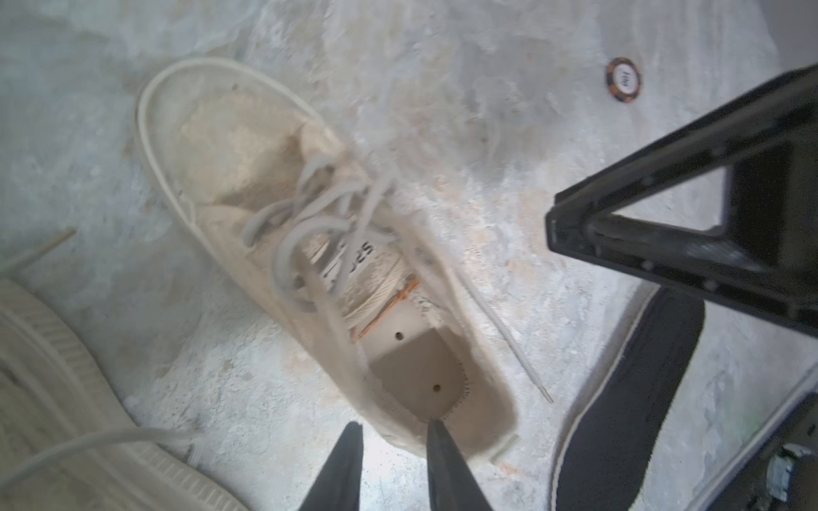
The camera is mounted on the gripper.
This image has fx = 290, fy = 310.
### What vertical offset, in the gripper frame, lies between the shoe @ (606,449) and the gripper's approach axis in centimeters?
down 13.6

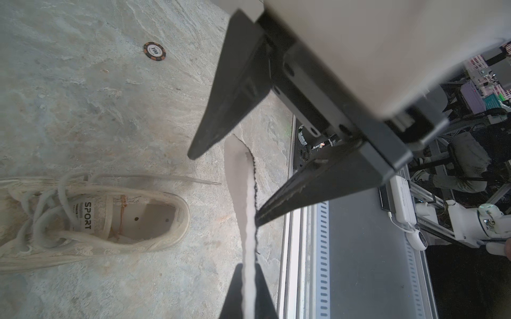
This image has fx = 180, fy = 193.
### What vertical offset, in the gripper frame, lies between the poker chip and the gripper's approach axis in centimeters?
up 12.3

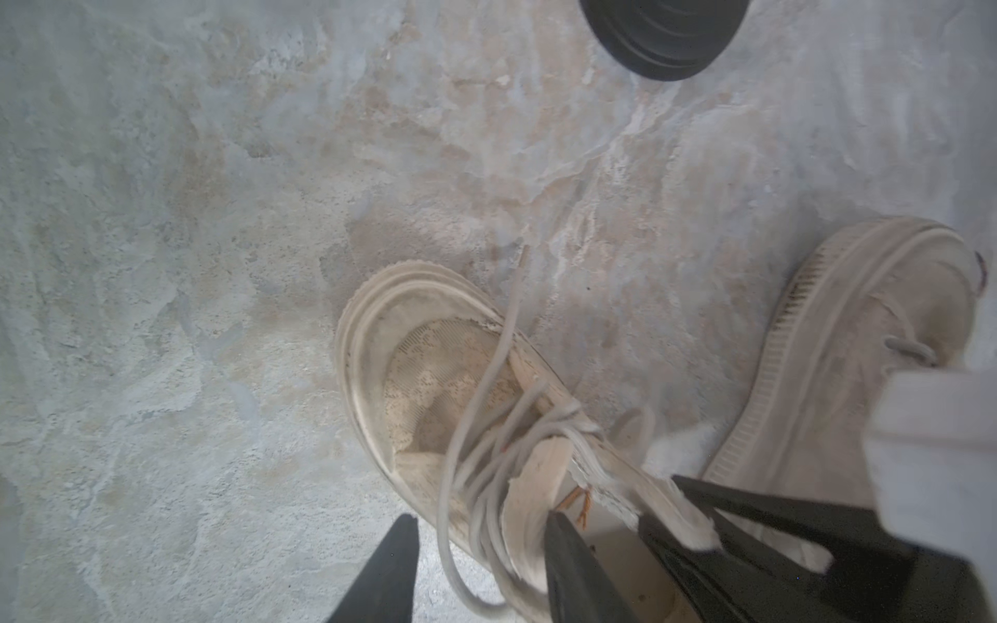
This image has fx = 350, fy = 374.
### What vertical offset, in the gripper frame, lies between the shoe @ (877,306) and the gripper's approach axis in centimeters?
up 1.0

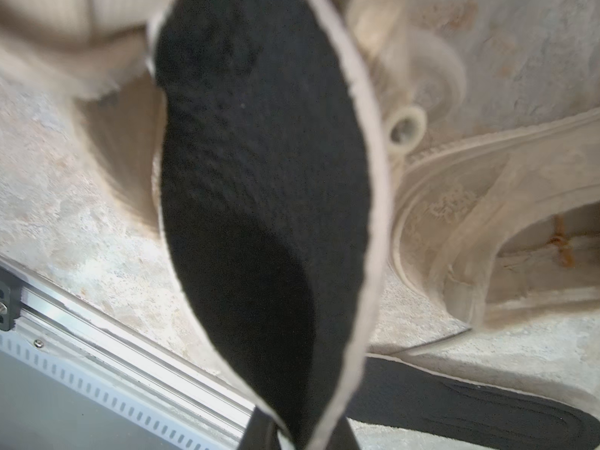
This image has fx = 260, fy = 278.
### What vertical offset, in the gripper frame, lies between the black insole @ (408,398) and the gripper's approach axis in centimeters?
down 13.2

